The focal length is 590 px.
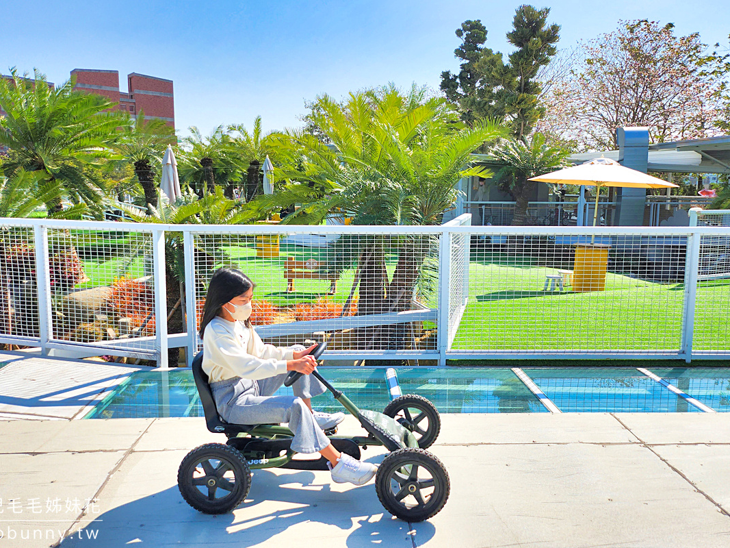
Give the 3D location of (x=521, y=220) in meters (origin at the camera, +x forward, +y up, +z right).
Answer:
(20.34, 1.83, 5.40)

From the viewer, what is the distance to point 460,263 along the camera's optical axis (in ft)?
22.3

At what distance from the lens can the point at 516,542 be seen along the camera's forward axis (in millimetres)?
2697

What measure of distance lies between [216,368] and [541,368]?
3.48m

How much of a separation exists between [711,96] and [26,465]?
37027mm

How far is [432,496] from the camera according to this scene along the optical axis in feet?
9.25

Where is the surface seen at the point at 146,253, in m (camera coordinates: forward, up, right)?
(5.30, 0.19, -1.96)

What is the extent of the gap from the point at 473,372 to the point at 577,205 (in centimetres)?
1598

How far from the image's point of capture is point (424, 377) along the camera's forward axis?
5.26m

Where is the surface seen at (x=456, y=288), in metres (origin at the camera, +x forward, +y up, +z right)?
(6.69, -0.17, 1.04)

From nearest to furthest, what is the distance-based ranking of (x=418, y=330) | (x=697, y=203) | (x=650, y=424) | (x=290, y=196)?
1. (x=650, y=424)
2. (x=418, y=330)
3. (x=290, y=196)
4. (x=697, y=203)

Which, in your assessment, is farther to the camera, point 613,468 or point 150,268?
point 150,268

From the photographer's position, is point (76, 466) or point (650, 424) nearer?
point (76, 466)

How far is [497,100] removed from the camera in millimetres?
30824

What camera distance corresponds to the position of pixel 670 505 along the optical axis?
303cm

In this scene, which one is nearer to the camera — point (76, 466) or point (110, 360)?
point (76, 466)

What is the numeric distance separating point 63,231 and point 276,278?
2.05 meters

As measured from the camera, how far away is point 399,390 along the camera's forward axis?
4.85 meters

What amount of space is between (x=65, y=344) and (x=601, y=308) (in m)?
6.19

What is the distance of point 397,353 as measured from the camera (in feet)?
18.0

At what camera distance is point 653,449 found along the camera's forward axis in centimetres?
372

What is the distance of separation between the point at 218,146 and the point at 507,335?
21965 mm

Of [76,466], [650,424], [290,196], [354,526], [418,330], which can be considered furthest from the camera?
[290,196]
